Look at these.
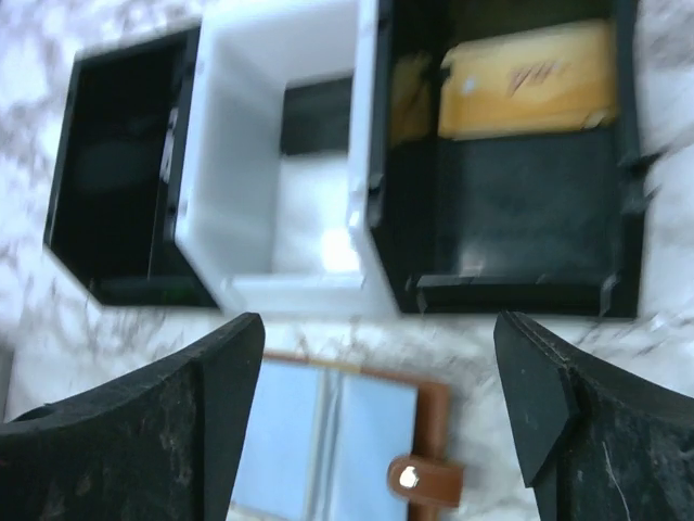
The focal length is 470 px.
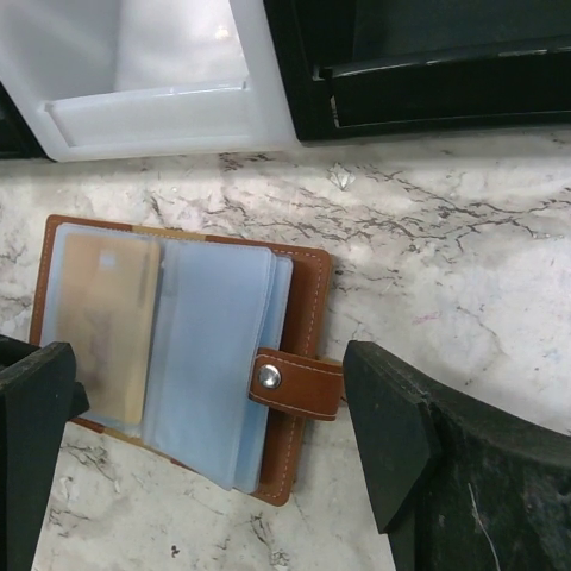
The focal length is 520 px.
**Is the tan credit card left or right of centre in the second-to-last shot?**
Right

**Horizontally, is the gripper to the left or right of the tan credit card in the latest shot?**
Right

